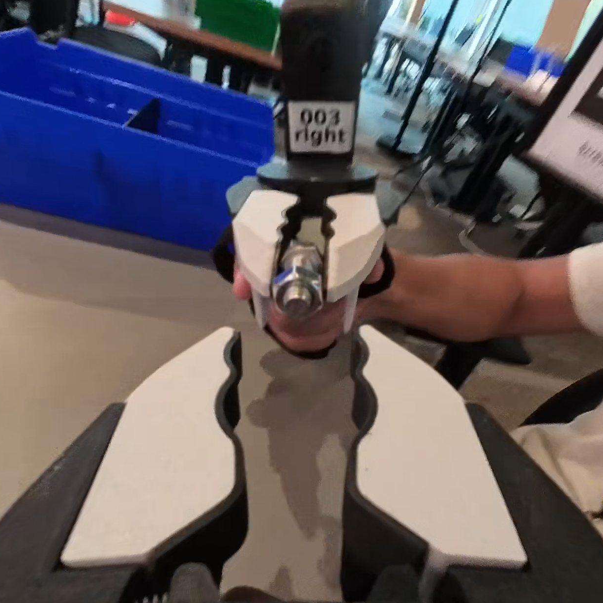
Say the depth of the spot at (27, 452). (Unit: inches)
8.3 inches
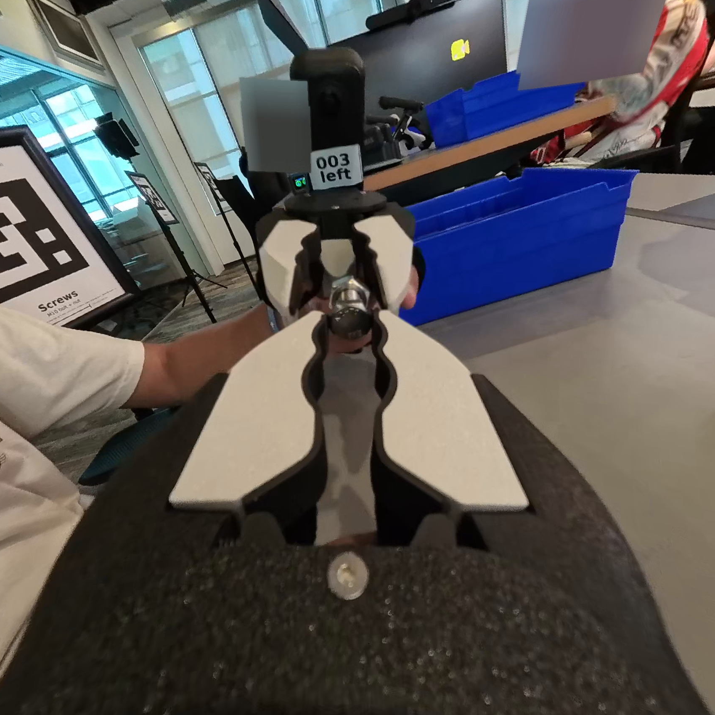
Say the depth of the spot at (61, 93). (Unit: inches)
143.3 inches
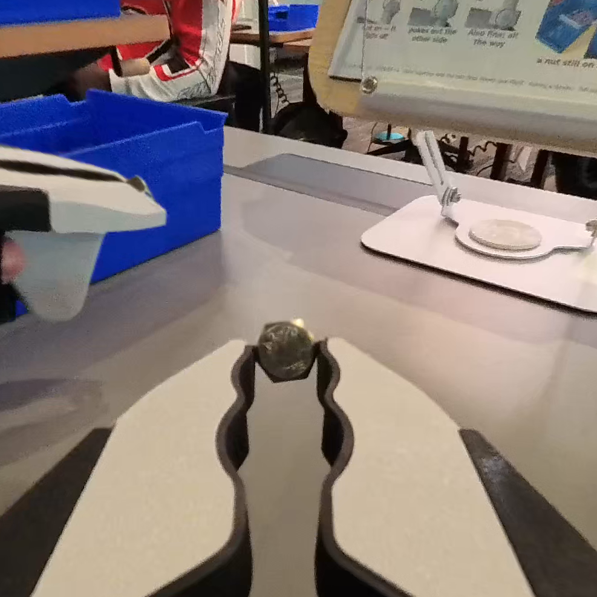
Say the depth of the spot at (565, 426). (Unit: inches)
10.4 inches
